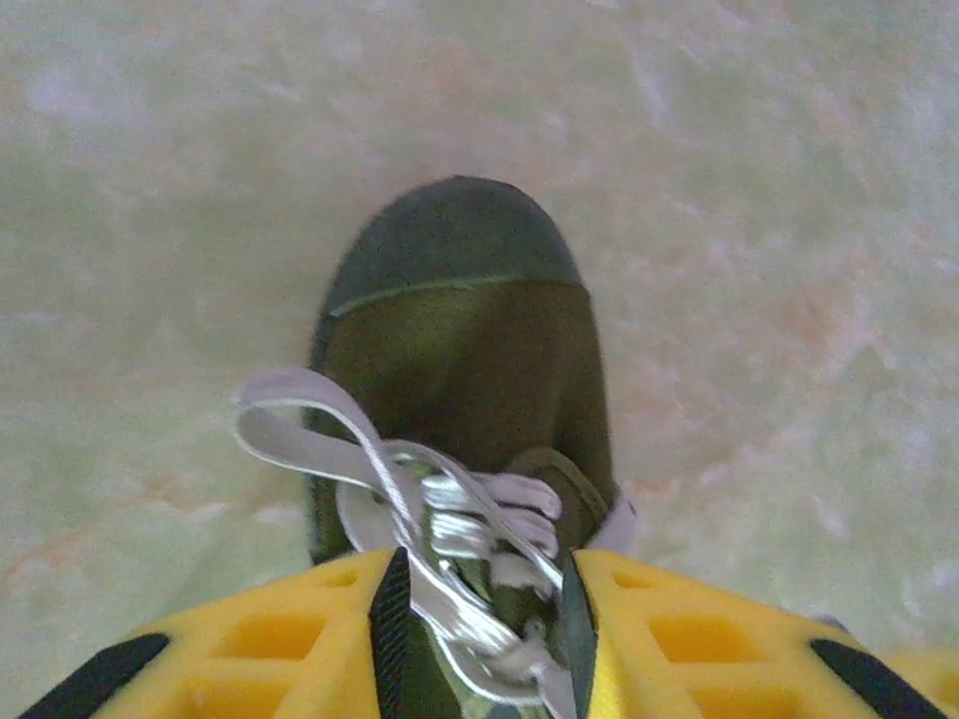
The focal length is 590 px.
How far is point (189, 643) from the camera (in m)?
0.063
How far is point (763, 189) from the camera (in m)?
0.288
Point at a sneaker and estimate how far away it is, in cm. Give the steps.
Pixel: (457, 345)
Opposite edges: (314, 559), (602, 388)
Apparent span = √((602 - 314)² + (559 - 388)²) = 335 px
Actual span ≈ 10.4 cm
Depth = focal length × actual span / apparent span = 590 × 10.4 / 335 = 18.3 cm
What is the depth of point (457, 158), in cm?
23.1
